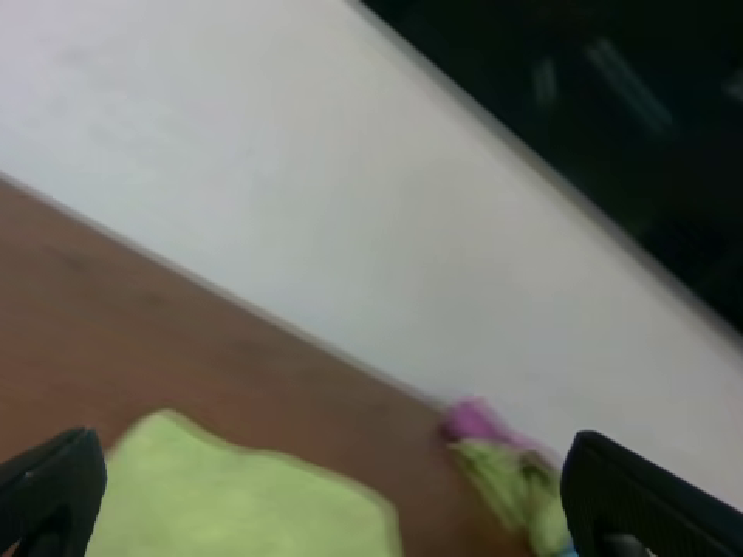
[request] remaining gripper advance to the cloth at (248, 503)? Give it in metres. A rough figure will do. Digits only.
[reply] 0.20
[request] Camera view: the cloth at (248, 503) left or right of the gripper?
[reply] left
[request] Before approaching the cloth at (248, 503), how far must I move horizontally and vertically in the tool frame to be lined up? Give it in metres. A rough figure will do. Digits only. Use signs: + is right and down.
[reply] -0.06, 0.26
